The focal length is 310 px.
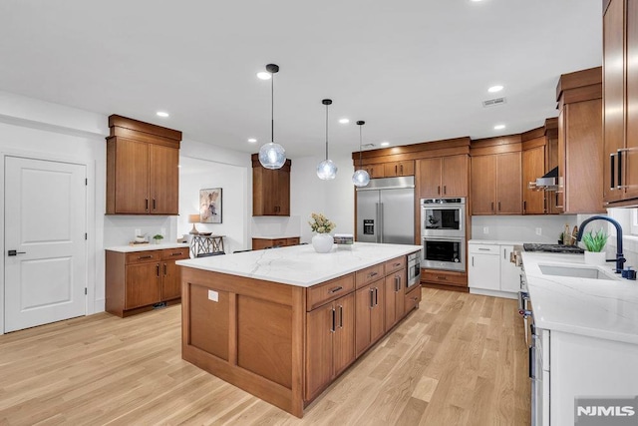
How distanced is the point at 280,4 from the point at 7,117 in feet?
11.2

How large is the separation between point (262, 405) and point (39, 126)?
3999mm

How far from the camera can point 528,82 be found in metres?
3.00

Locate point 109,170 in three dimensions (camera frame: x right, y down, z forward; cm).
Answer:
(-279, -57, 412)

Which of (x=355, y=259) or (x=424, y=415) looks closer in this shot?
(x=424, y=415)

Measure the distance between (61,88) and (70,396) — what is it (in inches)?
113

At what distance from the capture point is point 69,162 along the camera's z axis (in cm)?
385

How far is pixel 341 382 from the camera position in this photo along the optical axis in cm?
239

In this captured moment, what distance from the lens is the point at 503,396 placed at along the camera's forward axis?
7.20ft

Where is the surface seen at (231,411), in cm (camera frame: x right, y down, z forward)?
(-57, 131, 204)

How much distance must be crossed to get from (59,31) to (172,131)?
2488mm

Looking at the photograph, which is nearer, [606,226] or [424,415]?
[424,415]

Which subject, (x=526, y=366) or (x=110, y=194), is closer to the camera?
(x=526, y=366)

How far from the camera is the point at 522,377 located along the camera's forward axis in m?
2.44

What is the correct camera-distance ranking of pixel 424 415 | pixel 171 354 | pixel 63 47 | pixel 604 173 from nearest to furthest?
pixel 604 173
pixel 424 415
pixel 63 47
pixel 171 354

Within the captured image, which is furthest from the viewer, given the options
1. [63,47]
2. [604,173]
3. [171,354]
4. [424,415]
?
[171,354]

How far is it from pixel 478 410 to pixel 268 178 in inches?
213

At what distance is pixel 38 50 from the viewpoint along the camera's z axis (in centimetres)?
243

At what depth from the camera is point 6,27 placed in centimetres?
214

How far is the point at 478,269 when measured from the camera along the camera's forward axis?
4.95 meters

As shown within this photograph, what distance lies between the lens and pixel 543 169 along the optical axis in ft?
14.7

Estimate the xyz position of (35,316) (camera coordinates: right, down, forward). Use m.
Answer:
(-3.29, 1.20, 3.58)

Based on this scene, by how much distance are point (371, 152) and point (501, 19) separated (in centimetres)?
394
